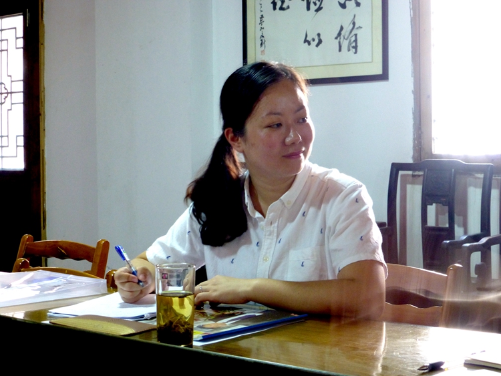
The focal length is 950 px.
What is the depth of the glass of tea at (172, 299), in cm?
158.0
